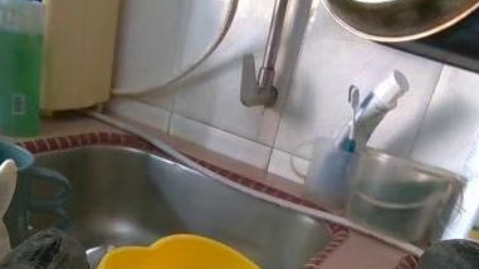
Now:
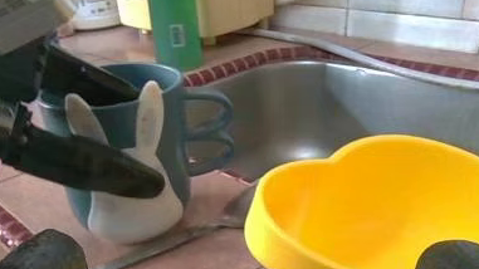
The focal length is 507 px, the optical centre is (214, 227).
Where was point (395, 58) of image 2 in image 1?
[206, 161]
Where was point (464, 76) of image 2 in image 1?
[254, 186]
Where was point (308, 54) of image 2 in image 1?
[135, 143]
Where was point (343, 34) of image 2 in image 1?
[166, 132]
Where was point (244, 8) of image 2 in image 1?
[83, 91]
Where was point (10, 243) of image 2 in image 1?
out of view
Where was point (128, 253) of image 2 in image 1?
out of view
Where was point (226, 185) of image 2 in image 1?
hidden
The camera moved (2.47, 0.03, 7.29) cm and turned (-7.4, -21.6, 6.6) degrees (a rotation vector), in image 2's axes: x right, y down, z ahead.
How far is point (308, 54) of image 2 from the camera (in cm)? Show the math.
In image 1: (135, 143)
Lens distortion: small
Without the rotation = (135, 143) rotated by (7.4, 21.6, -6.6) degrees = (315, 71)
Parallax in y = 71 − 54 = 17 px
Pixels from centre = 71 − 227 = -156 px
Depth = (focal length × move down − pixels from centre × move ahead) ÷ parallax = (507 × 0.03 − (-156) × 7.29) ÷ 17 = (15.21 − (-1137.24)) ÷ 17 = 1152.45 ÷ 17 = 67.8 cm
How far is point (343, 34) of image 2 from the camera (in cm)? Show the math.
In image 1: (166, 132)
Lens distortion: small
Without the rotation = (166, 132) rotated by (7.4, 21.6, -6.6) degrees = (347, 52)
Parallax in y = 52 − 34 = 18 px
Pixels from centre = 52 − 227 = -175 px
Depth = (focal length × move down − pixels from centre × move ahead) ÷ parallax = (507 × 0.03 − (-175) × 7.29) ÷ 18 = (15.21 − (-1275.75)) ÷ 18 = 1290.96 ÷ 18 = 71.7 cm
